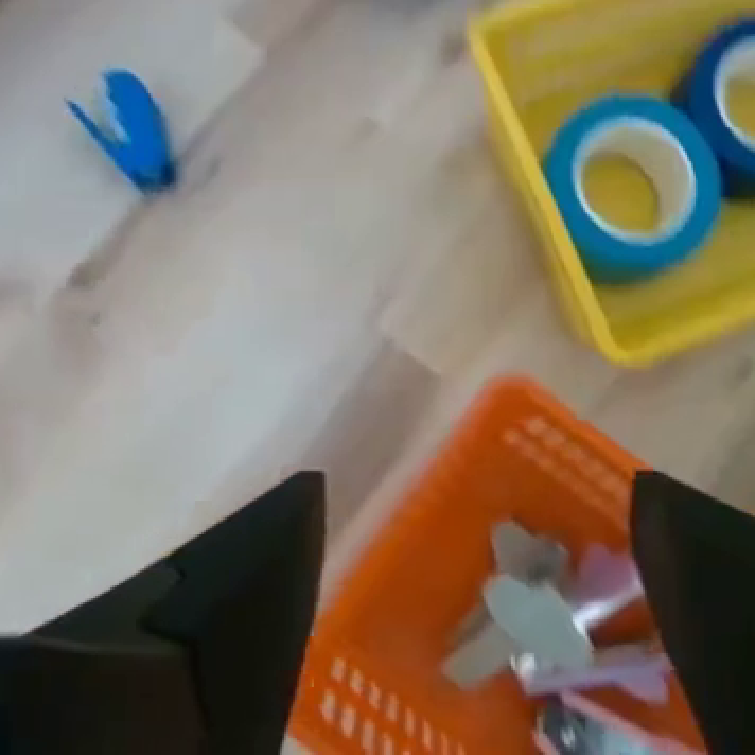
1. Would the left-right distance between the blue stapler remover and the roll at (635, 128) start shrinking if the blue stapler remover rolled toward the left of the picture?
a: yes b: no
b
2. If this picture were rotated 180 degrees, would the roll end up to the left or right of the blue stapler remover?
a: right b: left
b
